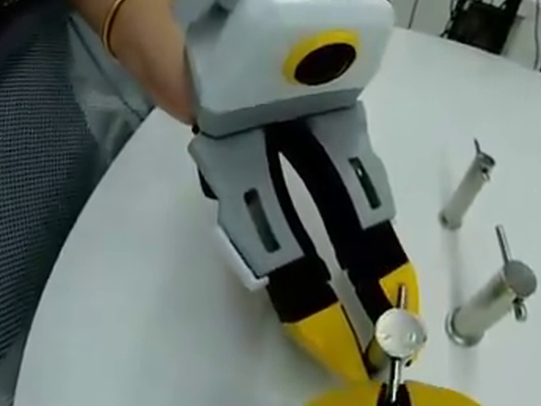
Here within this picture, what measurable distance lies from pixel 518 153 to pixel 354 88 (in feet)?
0.820

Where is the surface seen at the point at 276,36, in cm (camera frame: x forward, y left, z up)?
(9.0, 0.1, 4.8)

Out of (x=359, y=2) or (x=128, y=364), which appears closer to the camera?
(x=359, y=2)

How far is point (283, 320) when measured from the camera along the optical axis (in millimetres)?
127

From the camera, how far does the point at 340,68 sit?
4.42 inches

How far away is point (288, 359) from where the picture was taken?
16.3cm

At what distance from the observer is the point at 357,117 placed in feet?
0.509

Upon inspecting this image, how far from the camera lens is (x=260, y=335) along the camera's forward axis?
0.567 ft

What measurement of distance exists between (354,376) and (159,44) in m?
0.190

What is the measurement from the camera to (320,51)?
0.327 feet

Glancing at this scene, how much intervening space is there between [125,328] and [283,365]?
0.099 m

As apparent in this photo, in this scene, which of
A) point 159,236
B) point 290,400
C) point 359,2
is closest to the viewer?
point 359,2

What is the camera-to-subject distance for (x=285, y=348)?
16.7cm

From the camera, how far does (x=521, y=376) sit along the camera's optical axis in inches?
5.32

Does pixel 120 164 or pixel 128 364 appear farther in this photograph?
pixel 120 164

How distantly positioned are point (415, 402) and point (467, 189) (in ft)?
0.488

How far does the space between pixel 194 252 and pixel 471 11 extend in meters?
2.106

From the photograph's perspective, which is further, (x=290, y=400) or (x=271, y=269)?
(x=290, y=400)

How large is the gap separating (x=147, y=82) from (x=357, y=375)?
0.615 feet

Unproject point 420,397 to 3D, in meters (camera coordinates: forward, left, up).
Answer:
(0.082, -0.043, -0.060)

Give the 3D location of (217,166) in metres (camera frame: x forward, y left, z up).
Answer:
(0.132, 0.022, 0.015)

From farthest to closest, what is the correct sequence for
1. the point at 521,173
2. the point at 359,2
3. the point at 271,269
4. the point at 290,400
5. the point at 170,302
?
the point at 521,173 → the point at 170,302 → the point at 290,400 → the point at 271,269 → the point at 359,2

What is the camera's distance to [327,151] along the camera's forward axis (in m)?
0.148
